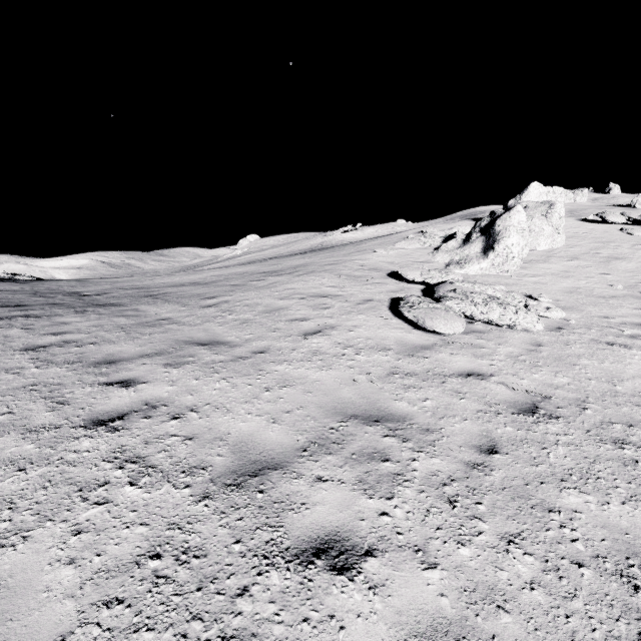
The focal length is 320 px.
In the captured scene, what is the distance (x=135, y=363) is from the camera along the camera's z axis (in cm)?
589

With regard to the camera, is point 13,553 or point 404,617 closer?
point 404,617

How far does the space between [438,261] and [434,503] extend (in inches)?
488

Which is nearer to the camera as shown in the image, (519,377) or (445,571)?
(445,571)

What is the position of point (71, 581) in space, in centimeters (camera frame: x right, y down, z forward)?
(-185, 193, 238)

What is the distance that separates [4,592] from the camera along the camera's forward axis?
230 centimetres

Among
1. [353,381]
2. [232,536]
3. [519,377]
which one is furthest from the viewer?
[519,377]

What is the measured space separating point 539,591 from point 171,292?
42.5 ft

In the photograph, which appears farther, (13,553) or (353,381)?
(353,381)

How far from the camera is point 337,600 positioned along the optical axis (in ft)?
7.57

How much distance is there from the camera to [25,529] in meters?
2.75

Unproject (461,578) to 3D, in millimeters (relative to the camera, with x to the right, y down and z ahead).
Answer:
(1084, 1987, 2469)

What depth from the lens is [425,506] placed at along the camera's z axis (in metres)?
3.07

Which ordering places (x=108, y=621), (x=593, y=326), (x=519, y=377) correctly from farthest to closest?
(x=593, y=326), (x=519, y=377), (x=108, y=621)

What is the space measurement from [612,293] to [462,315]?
710cm

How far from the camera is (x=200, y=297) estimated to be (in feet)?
35.5

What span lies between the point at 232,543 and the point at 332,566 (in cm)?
84

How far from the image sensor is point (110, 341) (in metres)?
7.12

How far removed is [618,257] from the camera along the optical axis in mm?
13484

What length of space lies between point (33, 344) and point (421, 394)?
806 cm

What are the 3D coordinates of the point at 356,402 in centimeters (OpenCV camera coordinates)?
(52, 120, 471)

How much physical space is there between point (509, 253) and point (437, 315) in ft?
23.6

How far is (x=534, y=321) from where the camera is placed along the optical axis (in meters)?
7.32
